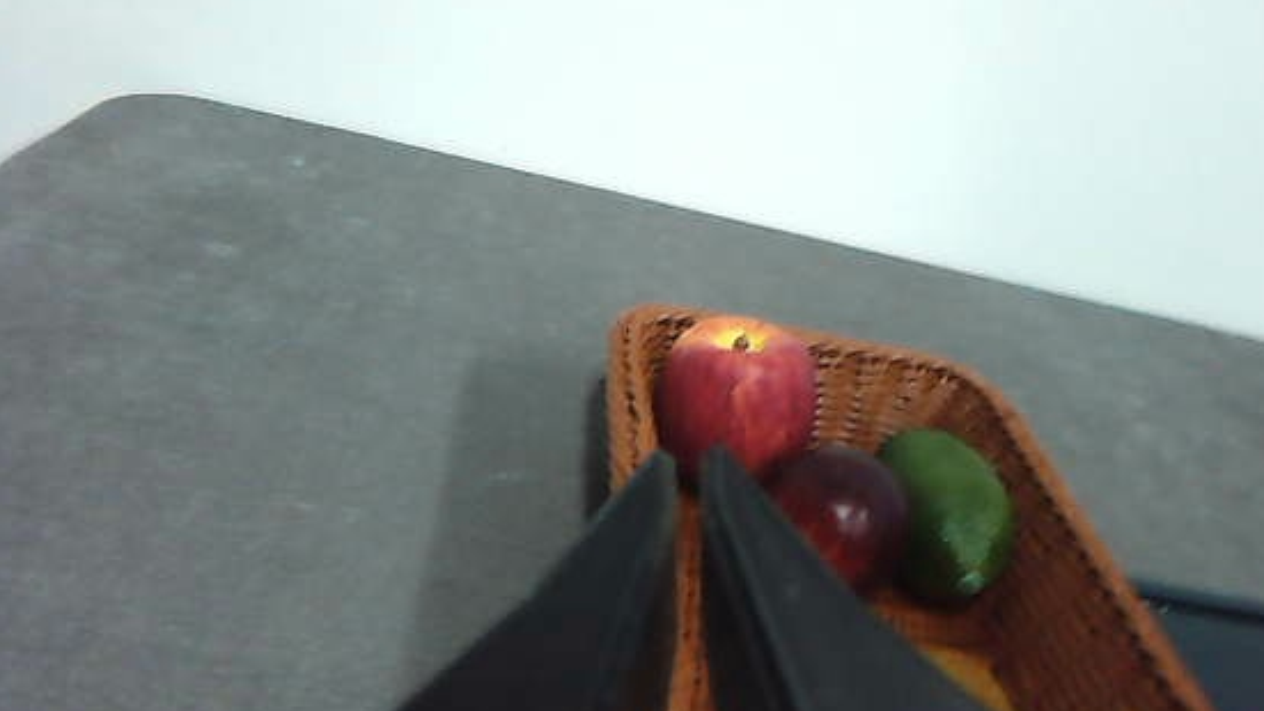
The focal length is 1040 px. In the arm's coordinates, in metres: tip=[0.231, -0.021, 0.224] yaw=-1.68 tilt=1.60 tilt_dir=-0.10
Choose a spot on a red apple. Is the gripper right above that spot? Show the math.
Red apple: at (737, 391)
Going straight down, the gripper lands: below the picture
Error right in the picture ≈ 0.049 m
Error up in the picture ≈ 0.277 m
Picture right, in the arm's axes = (cos(yaw), sin(yaw)) = (cos(-1.68), sin(-1.68)) = (-0.109, -0.994)
Picture up, in the arm's axes = (-sin(yaw), cos(yaw)) = (0.994, -0.109)
Move = error right × picture right + error up × picture up = 0.049 × (-0.109, -0.994) + 0.277 × (0.994, -0.109) = (0.270, -0.079) m
New position = tip + move = (0.231, -0.021) + (0.270, -0.079) = (0.501, -0.100) m
Distance to move = √(0.270² + (-0.079)²) = 0.281 m
Lined up (within 0.02 m)? 0.281 ≥ 0.02, so no
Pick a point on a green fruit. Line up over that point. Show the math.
Green fruit: at (948, 510)
Going straight down, the gripper lands: below the picture
Error right in the picture ≈ 0.140 m
Error up in the picture ≈ 0.251 m
Picture right, in the arm's axes = (cos(yaw), sin(yaw)) = (cos(-1.68), sin(-1.68)) = (-0.109, -0.994)
Picture up, in the arm's axes = (-sin(yaw), cos(yaw)) = (0.994, -0.109)
Move = error right × picture right + error up × picture up = 0.140 × (-0.109, -0.994) + 0.251 × (0.994, -0.109) = (0.234, -0.167) m
New position = tip + move = (0.231, -0.021) + (0.234, -0.167) = (0.465, -0.188) m
Distance to move = √(0.234² + (-0.167)²) = 0.287 m
Lined up already (within 0.02 m)? 0.287 ≥ 0.02, so no
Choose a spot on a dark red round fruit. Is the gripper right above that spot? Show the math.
Dark red round fruit: at (838, 510)
Going straight down, the gripper lands: below the picture
Error right in the picture ≈ 0.088 m
Error up in the picture ≈ 0.221 m
Picture right, in the arm's axes = (cos(yaw), sin(yaw)) = (cos(-1.68), sin(-1.68)) = (-0.109, -0.994)
Picture up, in the arm's axes = (-sin(yaw), cos(yaw)) = (0.994, -0.109)
Move = error right × picture right + error up × picture up = 0.088 × (-0.109, -0.994) + 0.221 × (0.994, -0.109) = (0.210, -0.112) m
New position = tip + move = (0.231, -0.021) + (0.210, -0.112) = (0.441, -0.133) m
Distance to move = √(0.210² + (-0.112)²) = 0.238 m
Lined up (within 0.02 m)? 0.238 ≥ 0.02, so no
